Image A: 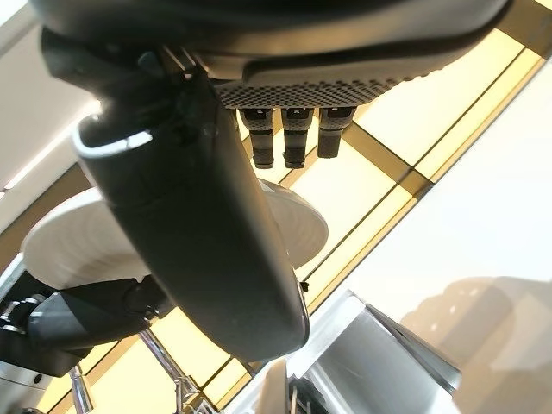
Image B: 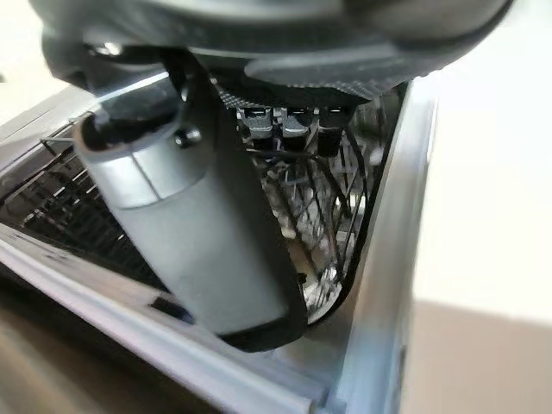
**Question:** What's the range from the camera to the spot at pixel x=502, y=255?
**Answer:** 8.3 cm.

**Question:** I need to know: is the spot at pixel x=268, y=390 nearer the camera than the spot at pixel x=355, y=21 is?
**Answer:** Nope.

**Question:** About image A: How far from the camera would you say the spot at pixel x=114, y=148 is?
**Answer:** 4.8 cm.

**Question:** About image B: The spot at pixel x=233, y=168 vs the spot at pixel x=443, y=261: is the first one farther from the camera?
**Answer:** Nope.

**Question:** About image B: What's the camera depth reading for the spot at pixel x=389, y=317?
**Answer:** 8.2 cm.

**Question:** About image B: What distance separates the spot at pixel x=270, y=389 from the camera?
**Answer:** 7.5 cm.

